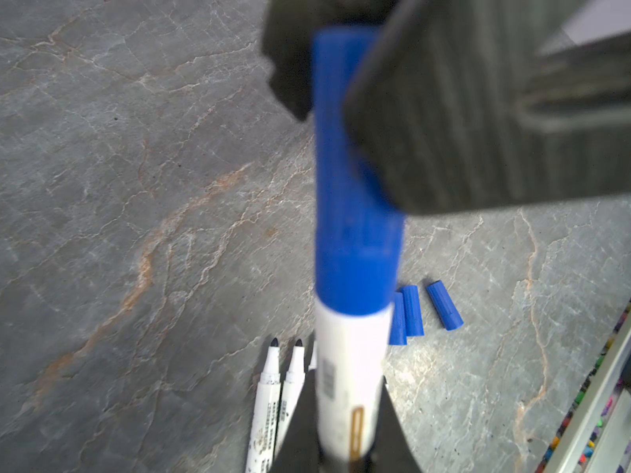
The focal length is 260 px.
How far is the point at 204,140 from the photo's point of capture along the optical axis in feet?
0.697

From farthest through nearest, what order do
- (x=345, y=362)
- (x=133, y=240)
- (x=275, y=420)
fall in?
(x=133, y=240)
(x=275, y=420)
(x=345, y=362)

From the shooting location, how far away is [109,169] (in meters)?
0.194

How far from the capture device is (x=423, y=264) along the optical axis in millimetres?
214

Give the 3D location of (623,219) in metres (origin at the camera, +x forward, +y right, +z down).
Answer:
(0.274, 0.352, -0.018)

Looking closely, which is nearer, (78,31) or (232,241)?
(232,241)

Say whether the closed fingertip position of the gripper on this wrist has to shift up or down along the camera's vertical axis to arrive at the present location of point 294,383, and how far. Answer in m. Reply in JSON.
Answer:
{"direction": "down", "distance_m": 0.034}

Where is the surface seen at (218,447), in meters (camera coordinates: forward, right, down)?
(0.160, -0.055, 0.114)

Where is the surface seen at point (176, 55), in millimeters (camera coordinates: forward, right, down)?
(229, -114, -141)

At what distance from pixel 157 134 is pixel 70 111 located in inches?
2.24

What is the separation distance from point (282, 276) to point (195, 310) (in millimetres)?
58

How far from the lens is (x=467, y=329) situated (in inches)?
8.06

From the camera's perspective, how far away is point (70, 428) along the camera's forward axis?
153mm

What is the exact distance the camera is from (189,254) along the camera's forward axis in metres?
0.187

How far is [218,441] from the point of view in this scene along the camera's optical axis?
161 millimetres

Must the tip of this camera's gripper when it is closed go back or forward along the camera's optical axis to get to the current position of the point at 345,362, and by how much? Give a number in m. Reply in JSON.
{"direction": "back", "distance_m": 0.047}

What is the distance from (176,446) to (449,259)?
0.222 meters

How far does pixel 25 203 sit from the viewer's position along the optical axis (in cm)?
18.0

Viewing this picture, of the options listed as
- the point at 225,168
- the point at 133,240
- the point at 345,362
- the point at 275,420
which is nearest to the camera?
the point at 345,362

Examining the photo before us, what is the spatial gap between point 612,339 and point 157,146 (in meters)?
0.422

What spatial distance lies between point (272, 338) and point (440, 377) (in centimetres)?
12.6

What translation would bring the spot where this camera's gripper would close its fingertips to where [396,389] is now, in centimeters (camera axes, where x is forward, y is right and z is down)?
(8.9, 5.0, 5.1)

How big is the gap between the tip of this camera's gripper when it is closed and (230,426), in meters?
0.106

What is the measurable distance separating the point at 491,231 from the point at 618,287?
0.502 ft

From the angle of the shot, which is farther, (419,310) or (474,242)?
(474,242)

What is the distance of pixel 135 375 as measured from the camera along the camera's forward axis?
164 millimetres

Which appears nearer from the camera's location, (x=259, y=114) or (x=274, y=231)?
(x=274, y=231)
